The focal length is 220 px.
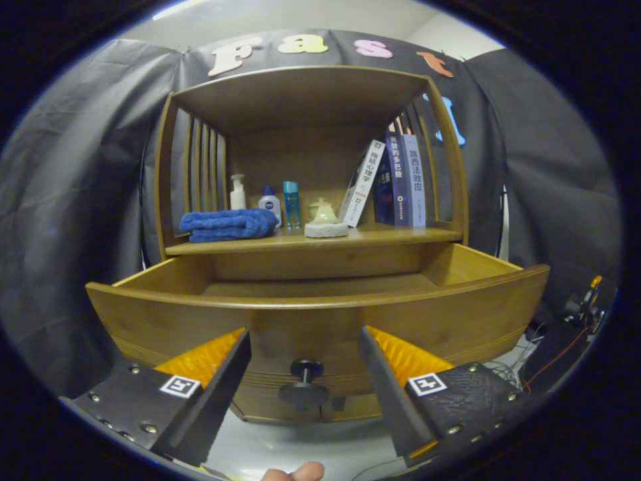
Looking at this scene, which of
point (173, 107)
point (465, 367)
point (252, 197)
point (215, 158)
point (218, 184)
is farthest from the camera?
point (252, 197)

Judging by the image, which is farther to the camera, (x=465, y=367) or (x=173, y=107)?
(x=173, y=107)

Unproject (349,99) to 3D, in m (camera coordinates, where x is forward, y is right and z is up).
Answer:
(0.431, 0.078, 0.403)

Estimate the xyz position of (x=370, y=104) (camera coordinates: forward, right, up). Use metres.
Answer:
(0.458, 0.138, 0.411)

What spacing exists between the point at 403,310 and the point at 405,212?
0.400 meters

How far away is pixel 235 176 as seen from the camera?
0.574 meters

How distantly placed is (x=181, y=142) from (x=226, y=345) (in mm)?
900

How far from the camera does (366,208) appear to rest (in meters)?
0.661

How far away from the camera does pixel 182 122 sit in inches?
25.04

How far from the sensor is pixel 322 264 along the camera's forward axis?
1.533ft

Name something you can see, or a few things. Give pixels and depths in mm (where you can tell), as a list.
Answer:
- dark round knob (305, 381)
- folded blue towel (226, 224): 368 mm
- small cabinet (303, 100): 432 mm
- countertop (410, 236): 341 mm
- slim teal bottle (291, 204): 582 mm
- white pump bottle (238, 192): 583 mm

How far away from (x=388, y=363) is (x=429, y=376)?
0.027 meters

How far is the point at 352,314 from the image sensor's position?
14.5cm

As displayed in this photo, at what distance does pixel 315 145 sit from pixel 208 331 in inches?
25.98

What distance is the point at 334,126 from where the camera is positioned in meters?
0.624

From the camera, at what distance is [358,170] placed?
54.8 cm

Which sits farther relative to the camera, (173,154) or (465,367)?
(173,154)

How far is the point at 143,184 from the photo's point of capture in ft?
1.975
